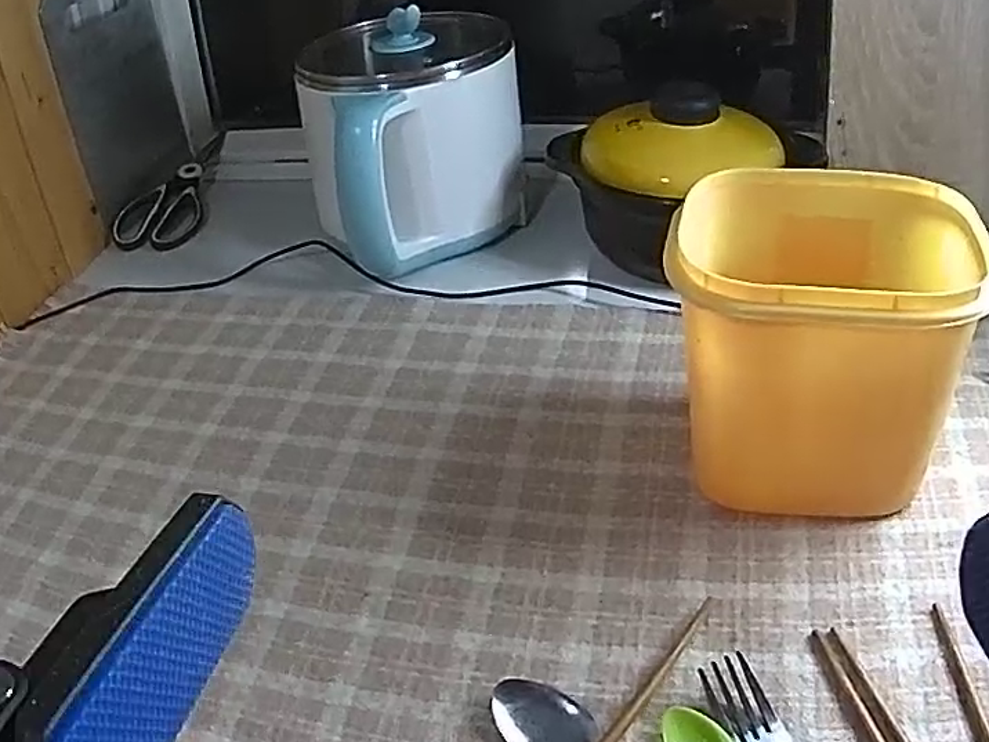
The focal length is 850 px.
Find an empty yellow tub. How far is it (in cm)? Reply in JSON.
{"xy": [828, 346], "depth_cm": 33.6}
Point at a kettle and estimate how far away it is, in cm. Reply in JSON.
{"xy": [419, 145], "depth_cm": 56.9}
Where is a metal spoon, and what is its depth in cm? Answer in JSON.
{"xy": [542, 730], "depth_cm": 30.2}
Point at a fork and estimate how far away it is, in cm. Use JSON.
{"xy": [754, 721], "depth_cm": 30.7}
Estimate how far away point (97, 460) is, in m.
0.44
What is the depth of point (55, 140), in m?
0.61
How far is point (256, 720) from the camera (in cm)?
30.8
